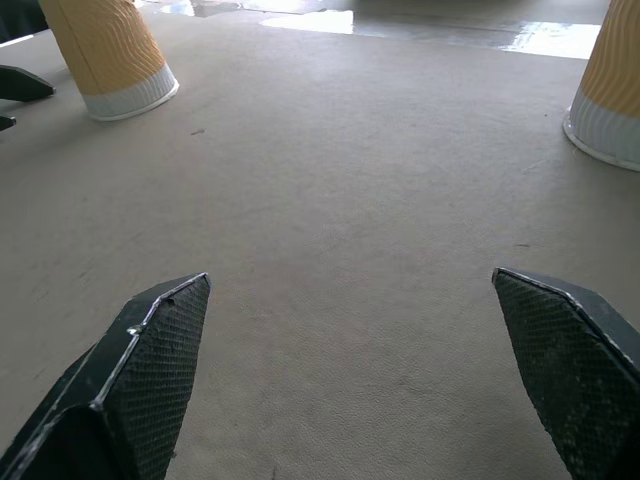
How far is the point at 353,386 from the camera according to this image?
4.52 inches

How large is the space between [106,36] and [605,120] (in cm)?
29.4

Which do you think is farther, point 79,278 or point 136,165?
point 136,165

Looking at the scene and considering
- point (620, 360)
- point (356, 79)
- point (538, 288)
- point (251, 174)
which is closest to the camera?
point (620, 360)

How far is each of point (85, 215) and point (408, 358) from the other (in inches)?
7.48

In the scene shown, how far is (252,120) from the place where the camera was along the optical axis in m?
0.26

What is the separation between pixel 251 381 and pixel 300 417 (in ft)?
0.07

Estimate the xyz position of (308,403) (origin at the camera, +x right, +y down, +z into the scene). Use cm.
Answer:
(-0.2, 4.7, 11.4)

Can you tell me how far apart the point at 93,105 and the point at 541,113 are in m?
0.30

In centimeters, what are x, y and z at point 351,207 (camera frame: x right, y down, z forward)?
(1.6, -1.5, 17.5)

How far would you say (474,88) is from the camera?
0.23 m

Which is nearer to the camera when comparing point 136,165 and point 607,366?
point 607,366

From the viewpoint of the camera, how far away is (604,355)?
0.06m

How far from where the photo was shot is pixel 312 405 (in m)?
0.11

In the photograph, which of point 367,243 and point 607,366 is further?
point 367,243

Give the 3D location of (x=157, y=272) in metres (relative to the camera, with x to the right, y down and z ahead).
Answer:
(-0.068, 0.014, 0.169)

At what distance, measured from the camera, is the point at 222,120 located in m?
0.27

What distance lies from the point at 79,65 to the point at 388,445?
0.31 meters

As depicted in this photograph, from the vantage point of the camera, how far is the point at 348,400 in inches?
4.41

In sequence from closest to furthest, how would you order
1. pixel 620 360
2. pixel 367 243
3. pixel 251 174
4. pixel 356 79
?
pixel 620 360 < pixel 367 243 < pixel 251 174 < pixel 356 79

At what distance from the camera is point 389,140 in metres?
0.20

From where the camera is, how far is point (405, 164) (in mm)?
189

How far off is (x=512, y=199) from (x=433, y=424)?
9.9cm
